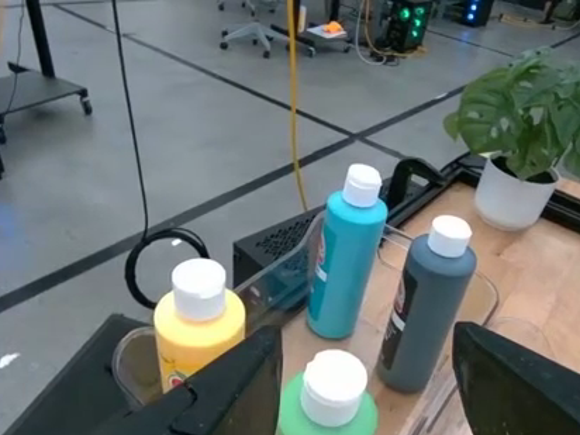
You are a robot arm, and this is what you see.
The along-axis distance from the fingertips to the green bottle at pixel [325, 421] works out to 6.5 centimeters.
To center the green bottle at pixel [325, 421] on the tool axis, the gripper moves 0.9 centimeters left and 7.9 centimeters down.
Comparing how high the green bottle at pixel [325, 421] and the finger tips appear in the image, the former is lower.
